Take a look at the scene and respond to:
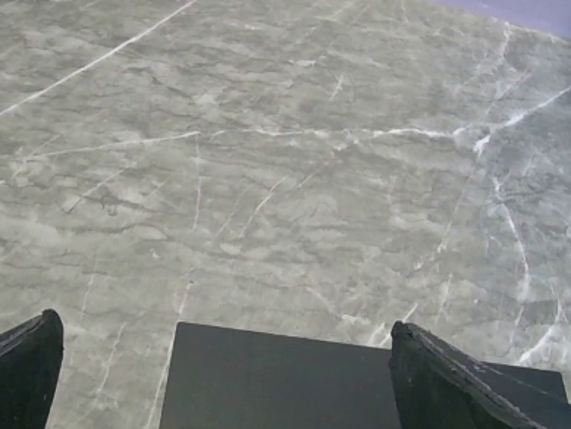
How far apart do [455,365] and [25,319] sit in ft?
0.626

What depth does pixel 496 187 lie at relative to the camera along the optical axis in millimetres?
341

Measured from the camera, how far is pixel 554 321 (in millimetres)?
287

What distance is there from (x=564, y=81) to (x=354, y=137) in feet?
0.593

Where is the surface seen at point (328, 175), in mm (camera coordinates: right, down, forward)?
(23, -21, 322)

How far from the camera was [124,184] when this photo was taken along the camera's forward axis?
0.292 m

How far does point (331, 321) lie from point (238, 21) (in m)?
0.233

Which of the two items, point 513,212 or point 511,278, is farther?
point 513,212

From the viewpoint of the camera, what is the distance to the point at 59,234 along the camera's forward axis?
0.266m

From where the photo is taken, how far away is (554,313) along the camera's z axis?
11.39 inches

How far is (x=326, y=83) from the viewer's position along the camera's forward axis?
0.375m

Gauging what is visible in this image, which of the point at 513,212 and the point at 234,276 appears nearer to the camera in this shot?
the point at 234,276

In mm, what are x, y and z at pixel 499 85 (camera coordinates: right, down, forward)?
(145, -86, 407)

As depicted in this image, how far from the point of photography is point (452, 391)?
105mm

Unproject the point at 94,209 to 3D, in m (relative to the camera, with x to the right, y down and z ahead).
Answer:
(-0.094, -0.002, 0.278)

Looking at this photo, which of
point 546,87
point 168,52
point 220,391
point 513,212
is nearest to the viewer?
point 220,391

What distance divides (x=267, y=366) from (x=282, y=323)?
4.3 centimetres

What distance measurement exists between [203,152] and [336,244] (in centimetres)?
9.0

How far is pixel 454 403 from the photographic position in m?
0.104

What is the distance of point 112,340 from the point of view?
236 millimetres

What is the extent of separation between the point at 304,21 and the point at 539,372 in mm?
283

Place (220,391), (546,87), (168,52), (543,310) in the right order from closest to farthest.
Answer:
(220,391) < (543,310) < (168,52) < (546,87)

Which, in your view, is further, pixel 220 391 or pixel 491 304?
pixel 491 304
